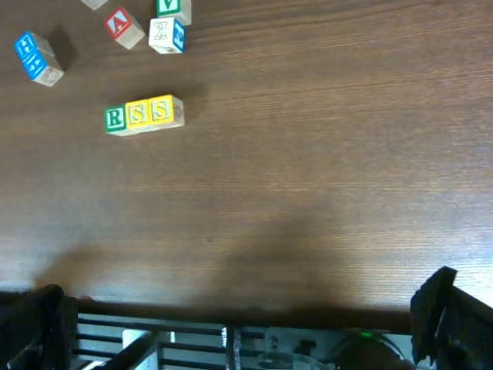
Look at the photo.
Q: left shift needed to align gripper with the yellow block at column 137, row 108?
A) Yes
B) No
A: A
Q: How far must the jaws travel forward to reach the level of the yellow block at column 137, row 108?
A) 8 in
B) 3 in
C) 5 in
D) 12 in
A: D
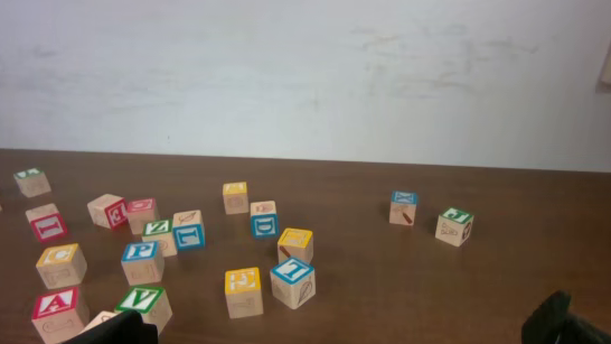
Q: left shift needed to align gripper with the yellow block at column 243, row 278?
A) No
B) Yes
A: B
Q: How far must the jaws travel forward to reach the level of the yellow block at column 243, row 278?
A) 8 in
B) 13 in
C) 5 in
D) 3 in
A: A
